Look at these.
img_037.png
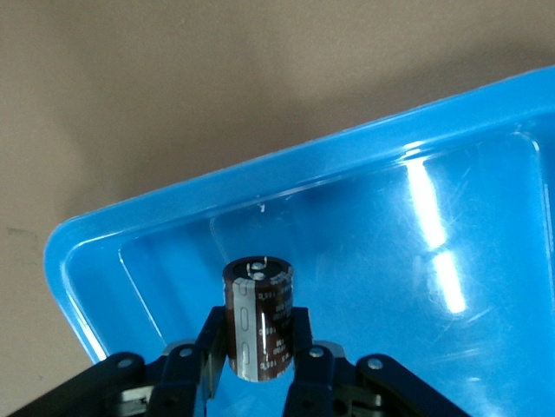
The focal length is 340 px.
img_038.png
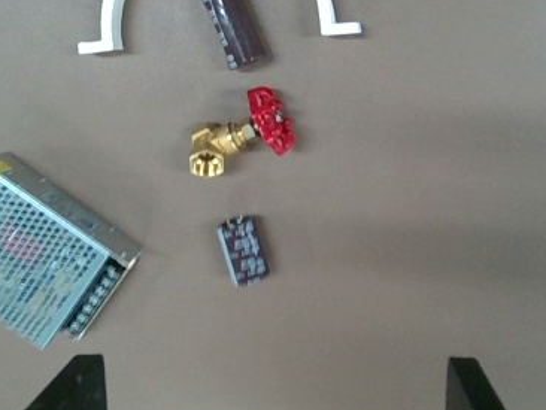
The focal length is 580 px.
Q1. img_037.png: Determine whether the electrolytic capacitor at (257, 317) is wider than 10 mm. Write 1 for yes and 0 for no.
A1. 1

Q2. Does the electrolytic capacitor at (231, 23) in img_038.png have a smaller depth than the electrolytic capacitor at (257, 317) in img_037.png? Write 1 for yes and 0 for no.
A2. 0

